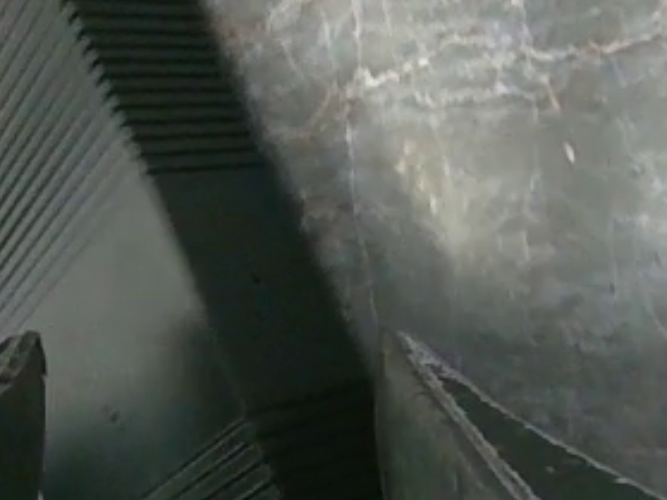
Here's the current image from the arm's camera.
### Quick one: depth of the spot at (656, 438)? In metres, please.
0.128 m

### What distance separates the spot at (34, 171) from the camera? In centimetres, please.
17.2 cm

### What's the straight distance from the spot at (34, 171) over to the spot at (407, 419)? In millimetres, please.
82 mm

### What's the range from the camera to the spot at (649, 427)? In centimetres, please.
12.8 cm

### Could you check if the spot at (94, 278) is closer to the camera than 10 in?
yes

